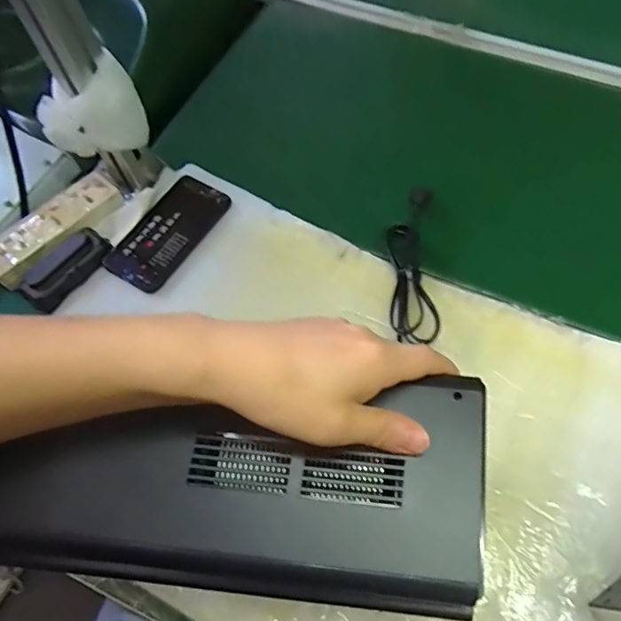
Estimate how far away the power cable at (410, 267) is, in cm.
56.7
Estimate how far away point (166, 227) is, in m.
0.582
